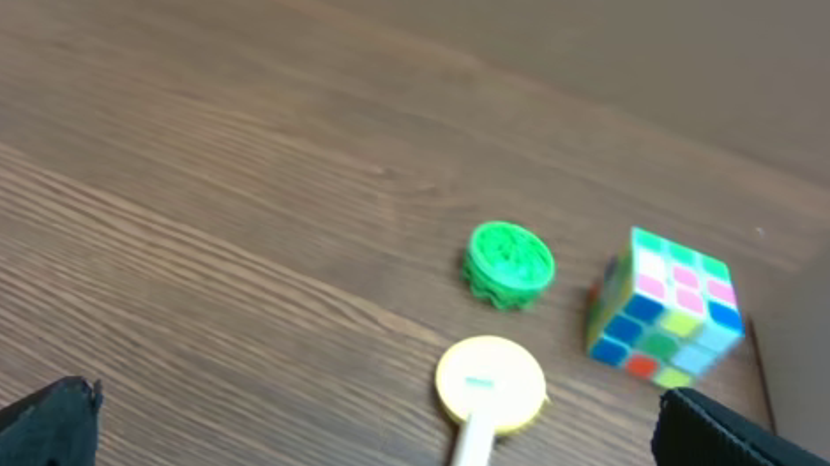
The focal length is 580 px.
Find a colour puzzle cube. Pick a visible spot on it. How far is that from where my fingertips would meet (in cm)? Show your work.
Where the fingertips would meet: at (374, 407), depth: about 9.5 cm
Colour puzzle cube: at (666, 320), depth: about 28.9 cm
Ahead = object depth - fingertip depth = 28.9 - 9.5 = 19.4 cm
Right of the fingertips: about 14.6 cm
Down from the fingertips: about 2.5 cm
Distance = sqrt(ahead^2 + right^2 + down^2) = sqrt(19.4^2 + 14.6^2 + 2.5^2) = 24.4 cm
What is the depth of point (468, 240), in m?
0.373
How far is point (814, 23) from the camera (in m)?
0.495
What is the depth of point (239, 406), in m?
0.251
